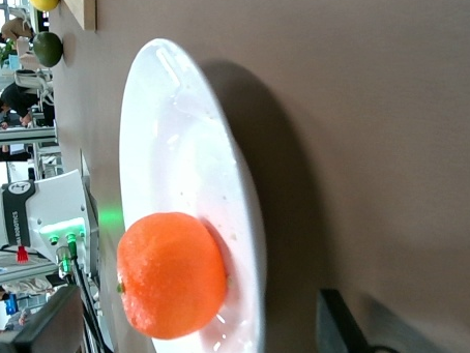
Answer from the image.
Hey, is the orange at pixel (x=170, y=266) at most 10 cm away from the gripper's fingertips if you measure in a straight line? Write 1 for yes and 0 for no. -> 1
Compared with the gripper, is the plate at pixel (x=181, y=160) farther left? Write 1 for yes and 0 for no. -> 1
Would the gripper fingertips overshoot the plate at pixel (x=181, y=160) given a forward move of 5.2 cm? Write 1 for yes and 0 for no. -> 0
The direction from the orange at pixel (x=170, y=266) to the plate at pixel (x=181, y=160) in the image: down or up? -> up
